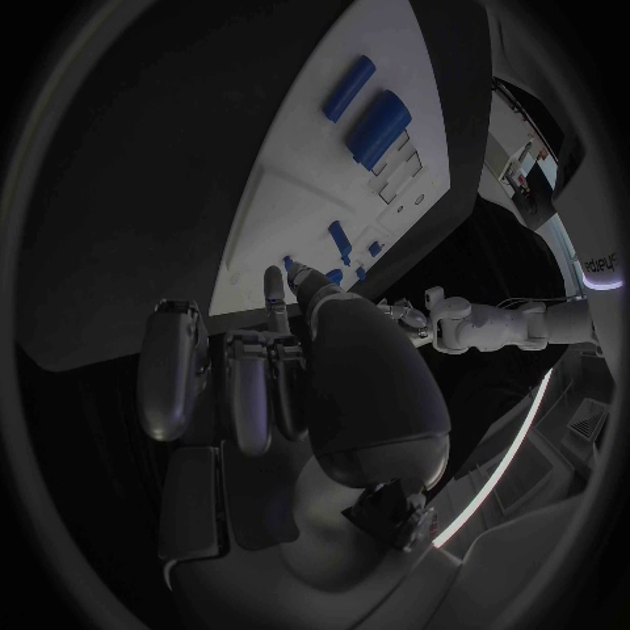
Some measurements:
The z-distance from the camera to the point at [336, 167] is 0.161 m.
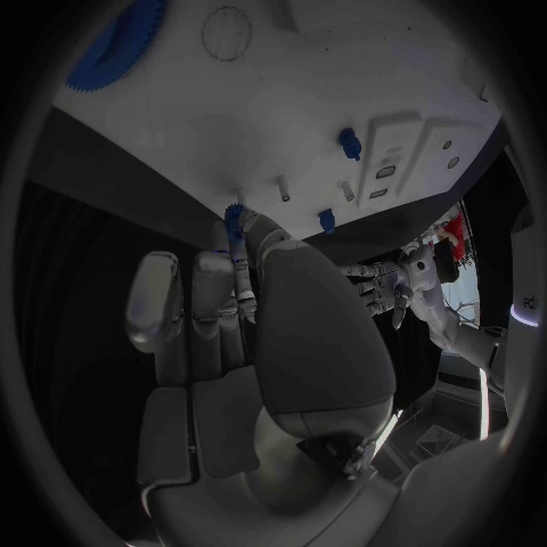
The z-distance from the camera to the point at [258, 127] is 0.082 m.
